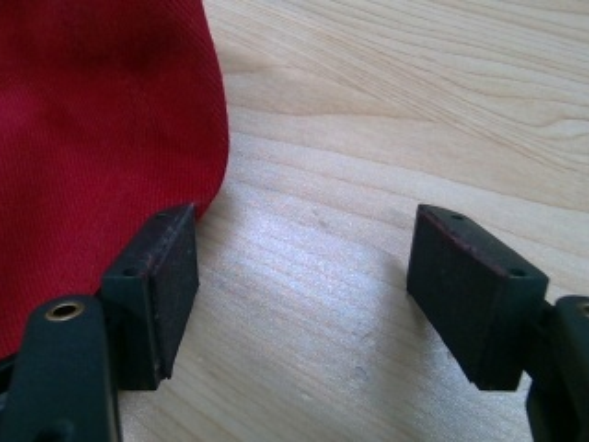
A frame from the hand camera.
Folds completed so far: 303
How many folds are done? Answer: 303 folds
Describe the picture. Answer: Two dark gripper fingers are open over a pale wood-grain surface, with a piece of red fabric at the left.
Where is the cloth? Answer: The red cloth is on the wood-grain surface, next to the left gripper finger.
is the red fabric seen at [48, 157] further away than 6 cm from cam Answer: yes
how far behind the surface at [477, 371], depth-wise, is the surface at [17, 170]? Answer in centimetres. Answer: 2.9 cm
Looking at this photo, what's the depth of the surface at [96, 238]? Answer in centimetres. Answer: 9.4 cm
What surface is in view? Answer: A light wood-grain surface
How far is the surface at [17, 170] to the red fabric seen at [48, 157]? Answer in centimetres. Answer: 0.9 cm
